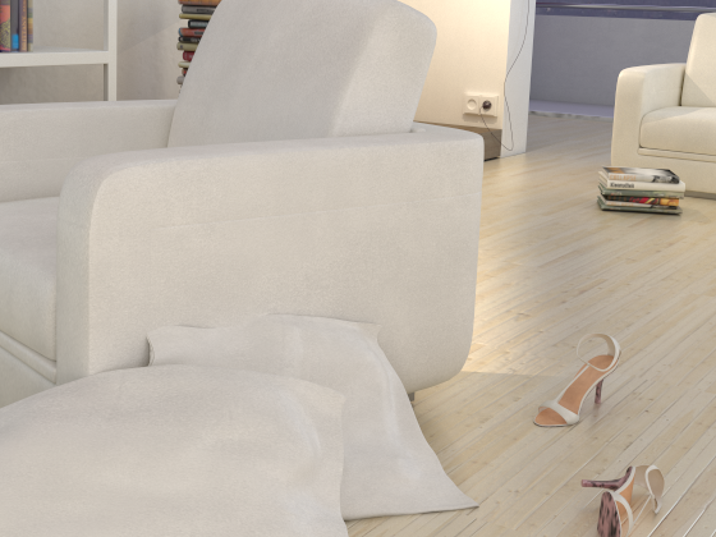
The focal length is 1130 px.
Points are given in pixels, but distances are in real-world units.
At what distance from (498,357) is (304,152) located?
100 centimetres

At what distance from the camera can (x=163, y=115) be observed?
2.65m

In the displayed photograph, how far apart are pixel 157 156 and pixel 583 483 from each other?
0.91 metres

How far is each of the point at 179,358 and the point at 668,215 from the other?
3.35 m

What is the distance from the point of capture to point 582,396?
2420 millimetres

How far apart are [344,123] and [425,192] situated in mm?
207

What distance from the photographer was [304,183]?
6.47ft

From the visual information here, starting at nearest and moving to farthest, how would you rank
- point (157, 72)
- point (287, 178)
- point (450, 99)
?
point (287, 178) < point (157, 72) < point (450, 99)

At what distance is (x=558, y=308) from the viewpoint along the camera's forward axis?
10.6ft

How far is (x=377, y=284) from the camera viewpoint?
213 centimetres

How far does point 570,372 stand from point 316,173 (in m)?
0.99

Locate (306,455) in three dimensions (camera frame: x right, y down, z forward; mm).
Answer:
(-80, 285, 1750)

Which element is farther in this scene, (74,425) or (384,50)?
(384,50)

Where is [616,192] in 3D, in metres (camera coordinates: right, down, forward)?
(1.08, -0.32, 4.79)

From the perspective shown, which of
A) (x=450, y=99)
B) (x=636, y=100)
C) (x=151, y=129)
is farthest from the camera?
(x=450, y=99)

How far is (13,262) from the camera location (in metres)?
2.00

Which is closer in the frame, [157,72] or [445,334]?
[445,334]

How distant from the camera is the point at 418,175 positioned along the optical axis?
2.14m

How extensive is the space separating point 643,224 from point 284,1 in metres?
2.54

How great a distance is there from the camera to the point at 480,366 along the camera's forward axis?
8.84ft

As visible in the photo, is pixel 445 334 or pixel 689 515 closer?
pixel 689 515

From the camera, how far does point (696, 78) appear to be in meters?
5.70

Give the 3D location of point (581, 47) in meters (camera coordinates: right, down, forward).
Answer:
(1.93, -1.91, 9.80)
